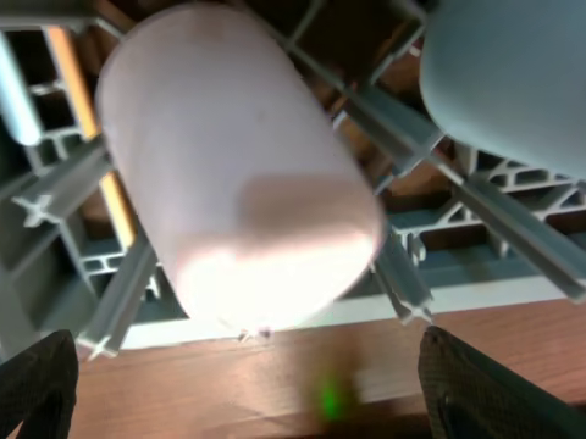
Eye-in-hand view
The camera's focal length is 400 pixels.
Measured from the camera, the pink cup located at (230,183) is 9.2cm away.
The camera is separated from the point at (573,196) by 20.5cm.
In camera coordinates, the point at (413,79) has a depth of 18.9cm.
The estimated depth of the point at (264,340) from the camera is 25.6cm.
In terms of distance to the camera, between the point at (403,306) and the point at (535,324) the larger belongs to the point at (535,324).
